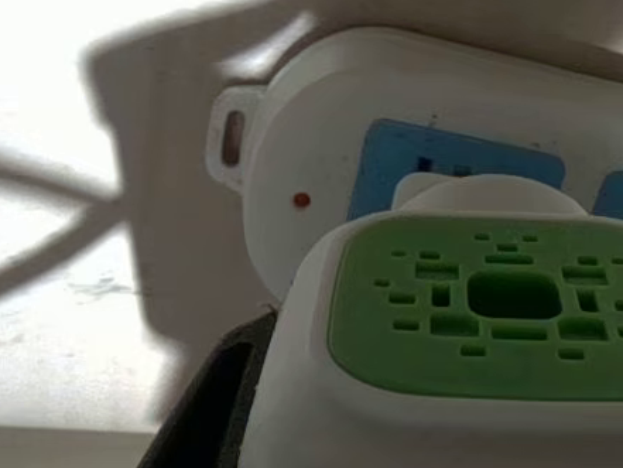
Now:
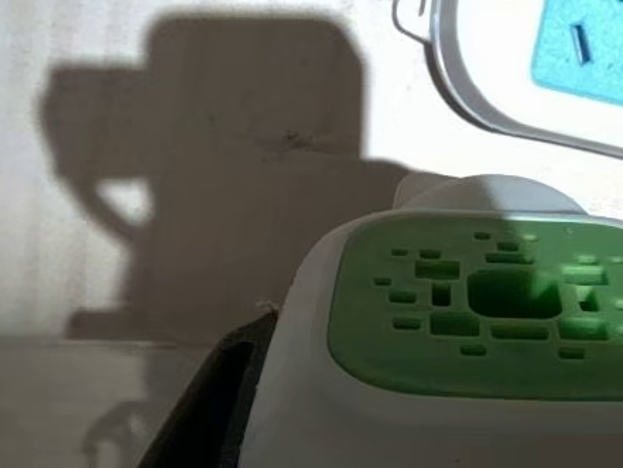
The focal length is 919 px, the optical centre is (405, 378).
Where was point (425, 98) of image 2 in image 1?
hidden
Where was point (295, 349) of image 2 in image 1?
on the gripper
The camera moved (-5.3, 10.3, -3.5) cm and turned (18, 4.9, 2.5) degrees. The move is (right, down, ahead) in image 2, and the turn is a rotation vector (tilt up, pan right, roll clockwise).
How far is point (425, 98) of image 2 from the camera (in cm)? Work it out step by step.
Same point in image 1: hidden, so can't triangulate
Depth by eye ≈ 22.6 cm
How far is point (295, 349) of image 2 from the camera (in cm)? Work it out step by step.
Same point in image 1: it moves with the camera, so can't triangulate
Depth by eye ≈ 8.6 cm
